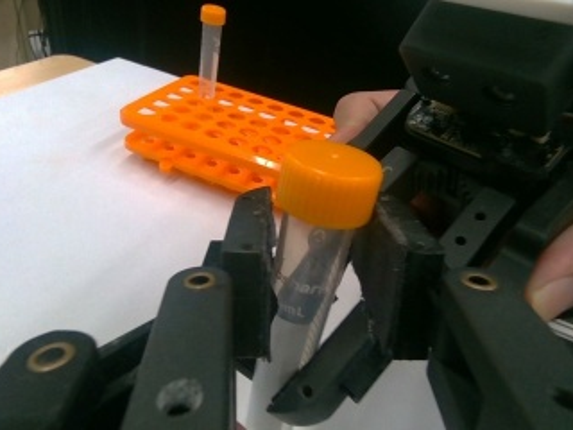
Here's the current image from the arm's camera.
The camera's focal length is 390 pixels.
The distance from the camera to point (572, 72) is 9.0 cm.
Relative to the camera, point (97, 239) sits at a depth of 27.7 cm.
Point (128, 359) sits 7.7 cm from the camera.
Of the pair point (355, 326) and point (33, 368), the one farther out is point (355, 326).
